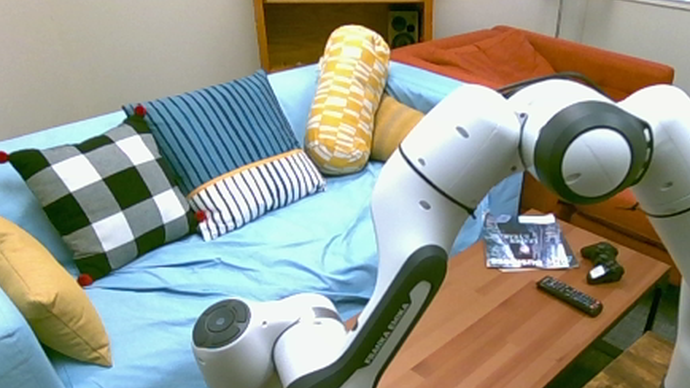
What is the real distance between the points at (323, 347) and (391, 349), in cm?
7.9
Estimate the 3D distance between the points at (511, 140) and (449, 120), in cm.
6.8
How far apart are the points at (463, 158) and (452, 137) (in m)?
0.02
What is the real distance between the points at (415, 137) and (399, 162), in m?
0.03
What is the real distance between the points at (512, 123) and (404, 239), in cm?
16.4
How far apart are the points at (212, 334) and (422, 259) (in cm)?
24.8
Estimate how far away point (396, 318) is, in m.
0.68
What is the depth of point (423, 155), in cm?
66.0
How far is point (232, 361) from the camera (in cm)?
70.3
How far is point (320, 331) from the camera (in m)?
0.73
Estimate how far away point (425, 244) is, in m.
0.67
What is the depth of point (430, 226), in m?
0.67
